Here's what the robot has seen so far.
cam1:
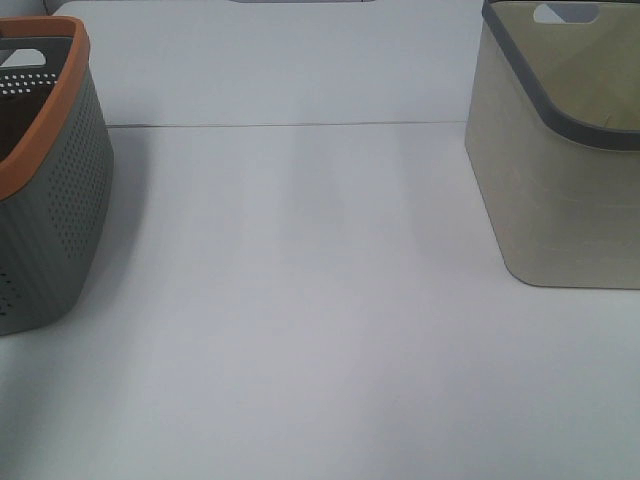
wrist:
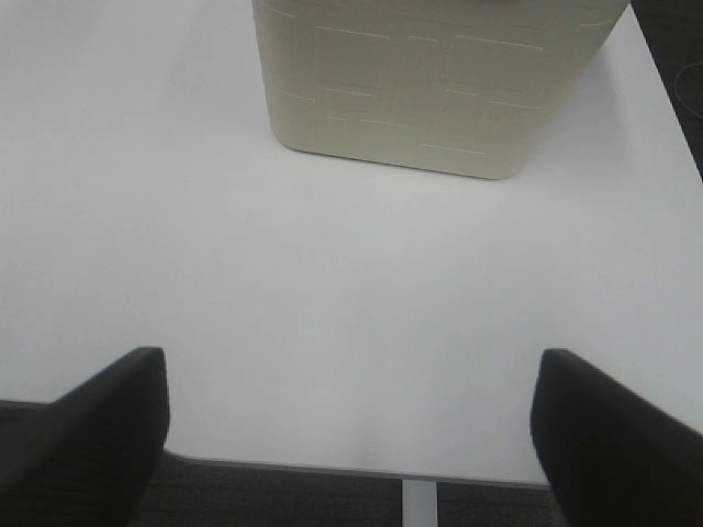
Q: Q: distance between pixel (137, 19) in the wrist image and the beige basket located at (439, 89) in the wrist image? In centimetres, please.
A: About 33 cm
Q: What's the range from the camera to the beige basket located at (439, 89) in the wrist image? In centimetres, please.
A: About 38 cm
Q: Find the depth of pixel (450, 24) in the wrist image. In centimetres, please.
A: About 33 cm
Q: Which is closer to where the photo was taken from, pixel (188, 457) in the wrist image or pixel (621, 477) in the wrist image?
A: Pixel (621, 477) in the wrist image
